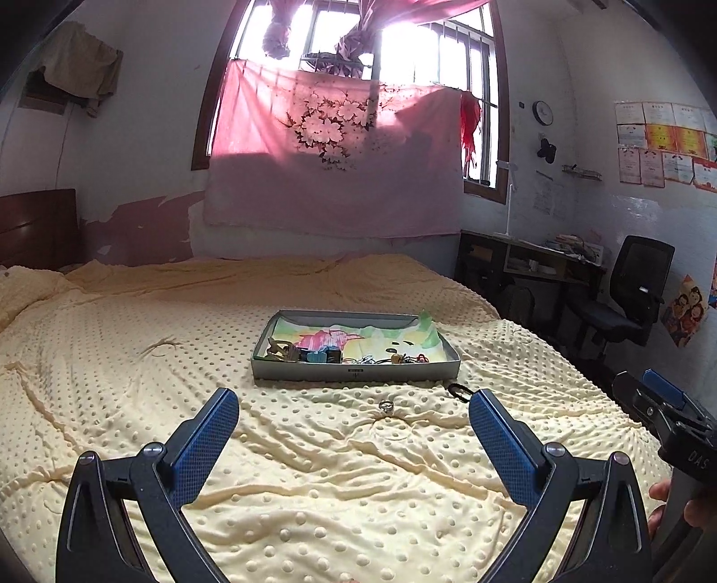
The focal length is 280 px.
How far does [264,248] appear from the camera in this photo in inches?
49.85

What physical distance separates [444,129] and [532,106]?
0.82m

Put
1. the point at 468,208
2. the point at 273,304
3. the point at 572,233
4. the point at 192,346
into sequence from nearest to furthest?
1. the point at 192,346
2. the point at 273,304
3. the point at 468,208
4. the point at 572,233

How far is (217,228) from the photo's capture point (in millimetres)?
1193

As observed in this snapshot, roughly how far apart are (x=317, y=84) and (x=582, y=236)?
2.00 metres

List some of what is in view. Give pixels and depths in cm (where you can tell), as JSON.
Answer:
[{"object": "small ring", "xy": [386, 406]}, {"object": "bedspread", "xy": [313, 493], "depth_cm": 22.3}, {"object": "tray", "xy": [356, 371], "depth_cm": 40.8}]

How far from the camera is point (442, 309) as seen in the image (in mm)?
804

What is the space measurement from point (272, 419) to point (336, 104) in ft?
4.58

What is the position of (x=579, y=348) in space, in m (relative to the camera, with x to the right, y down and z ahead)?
(1.610, 0.253, 1.473)

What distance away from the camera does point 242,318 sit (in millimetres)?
600

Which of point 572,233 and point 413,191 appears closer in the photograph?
point 413,191

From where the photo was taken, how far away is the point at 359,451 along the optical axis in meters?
0.28

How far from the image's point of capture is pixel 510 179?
1.16m

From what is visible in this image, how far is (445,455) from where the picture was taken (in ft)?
0.92

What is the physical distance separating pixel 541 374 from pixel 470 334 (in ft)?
0.64

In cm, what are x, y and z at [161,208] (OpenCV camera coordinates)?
(-98.8, -53.6, 108.9)

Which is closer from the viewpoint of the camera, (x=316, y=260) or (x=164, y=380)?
(x=164, y=380)

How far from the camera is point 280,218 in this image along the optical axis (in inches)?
48.02
